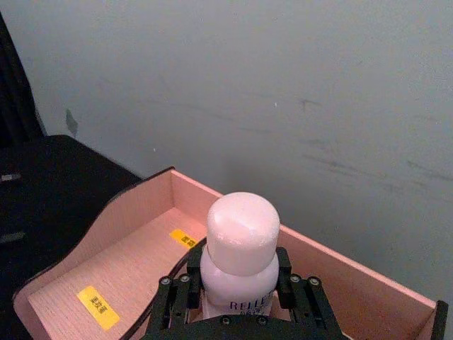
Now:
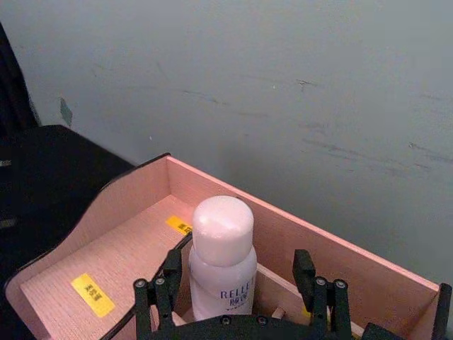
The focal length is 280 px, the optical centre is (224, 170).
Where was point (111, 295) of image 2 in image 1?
[116, 308]
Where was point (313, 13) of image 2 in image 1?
[313, 36]
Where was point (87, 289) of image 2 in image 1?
[92, 301]
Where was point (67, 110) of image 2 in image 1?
[72, 120]
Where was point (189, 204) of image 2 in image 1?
[192, 217]
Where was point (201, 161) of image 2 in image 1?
[204, 173]
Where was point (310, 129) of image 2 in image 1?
[310, 145]
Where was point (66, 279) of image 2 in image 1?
[72, 291]
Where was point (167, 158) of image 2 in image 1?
[171, 172]
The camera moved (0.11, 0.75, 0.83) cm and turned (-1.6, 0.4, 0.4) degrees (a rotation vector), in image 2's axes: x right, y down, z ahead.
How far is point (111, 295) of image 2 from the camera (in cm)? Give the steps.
In image 1: (116, 308)
Lens distortion: small
Without the rotation = (116, 308) rotated by (1.6, -0.4, -0.4) degrees = (116, 300)
Parallax in x = 116 - 111 = 5 px, too small to triangulate
Estimated depth: about 23.1 cm
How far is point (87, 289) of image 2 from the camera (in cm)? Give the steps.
In image 1: (92, 301)
Lens distortion: small
Without the rotation = (92, 301) rotated by (1.6, -0.4, -0.4) degrees = (92, 293)
Parallax in x = 92 - 87 = 5 px, too small to triangulate
Estimated depth: about 23.6 cm
